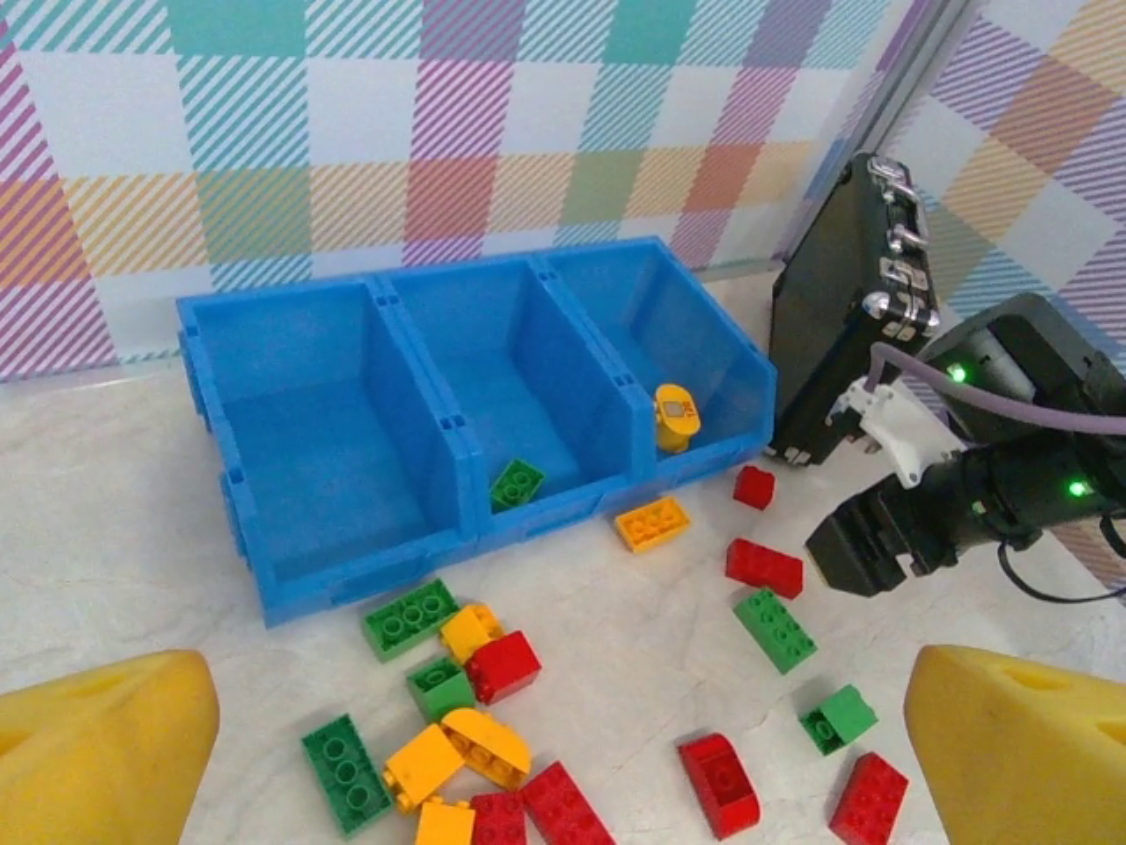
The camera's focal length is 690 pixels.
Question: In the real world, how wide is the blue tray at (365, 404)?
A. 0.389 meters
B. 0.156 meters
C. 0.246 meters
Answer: C

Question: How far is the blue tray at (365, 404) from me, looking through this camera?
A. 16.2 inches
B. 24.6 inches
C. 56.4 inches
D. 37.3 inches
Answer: B

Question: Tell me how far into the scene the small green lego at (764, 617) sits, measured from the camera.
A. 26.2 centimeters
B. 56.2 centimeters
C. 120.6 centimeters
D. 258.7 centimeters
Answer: B

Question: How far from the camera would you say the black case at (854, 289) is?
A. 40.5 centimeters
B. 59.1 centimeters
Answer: B

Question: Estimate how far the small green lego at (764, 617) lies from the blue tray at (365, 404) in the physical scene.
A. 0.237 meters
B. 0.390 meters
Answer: B

